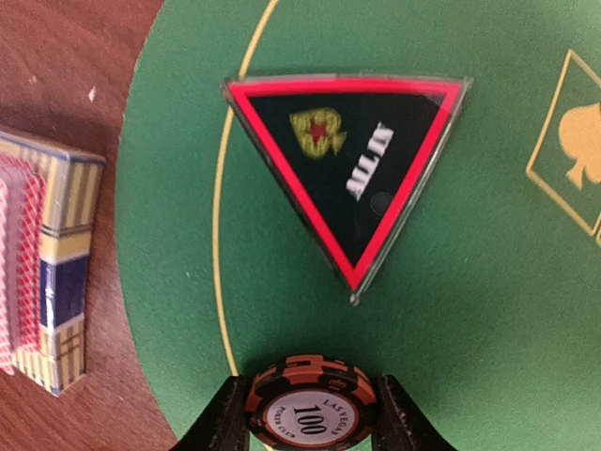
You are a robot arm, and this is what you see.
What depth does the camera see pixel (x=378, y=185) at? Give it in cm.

Roughly 7.6 cm.

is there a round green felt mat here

yes

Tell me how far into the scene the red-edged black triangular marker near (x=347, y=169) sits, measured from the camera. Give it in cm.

Depth: 7.6 cm.

